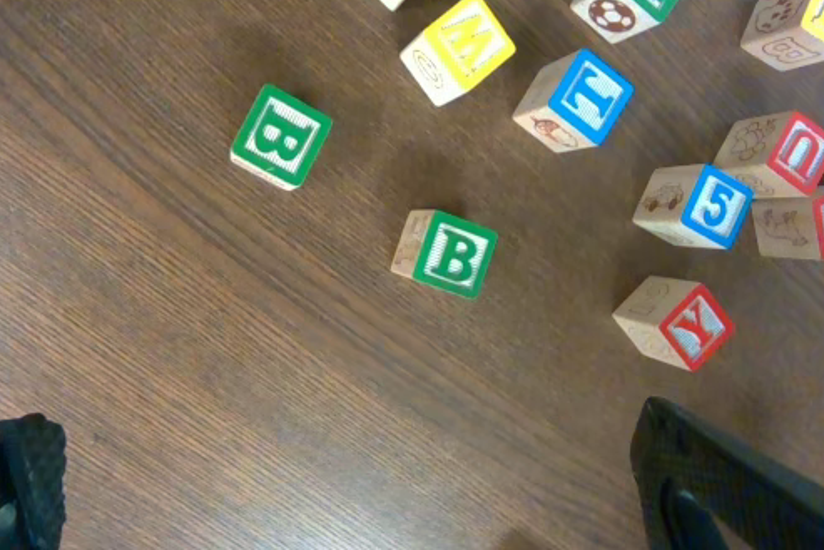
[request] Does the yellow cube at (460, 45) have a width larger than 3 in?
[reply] No.
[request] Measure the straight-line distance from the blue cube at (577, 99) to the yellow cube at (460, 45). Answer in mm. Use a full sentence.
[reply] The distance from the blue cube at (577, 99) to the yellow cube at (460, 45) is 55 mm.
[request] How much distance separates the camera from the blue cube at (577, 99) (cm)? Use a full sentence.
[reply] The blue cube at (577, 99) lies at roughly 22.5 cm from the camera.
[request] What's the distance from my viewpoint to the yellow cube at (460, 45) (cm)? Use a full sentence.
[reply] Looking through the camera, the yellow cube at (460, 45) is about 21.6 cm away.
